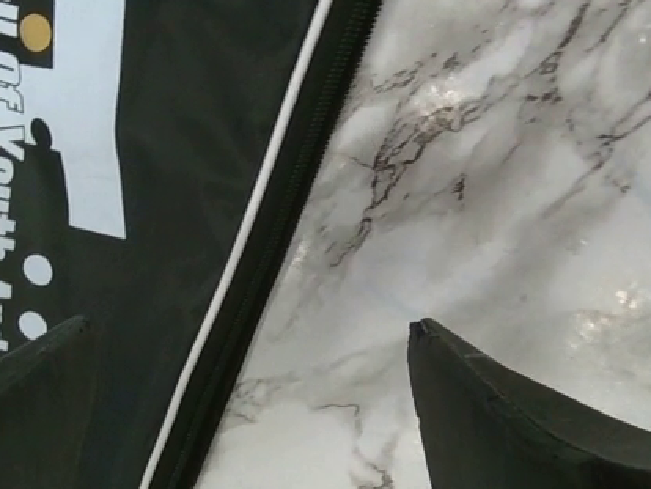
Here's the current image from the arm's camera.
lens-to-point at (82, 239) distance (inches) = 8.6
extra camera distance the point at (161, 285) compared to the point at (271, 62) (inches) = 1.3
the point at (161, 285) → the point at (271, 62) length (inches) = 3.3
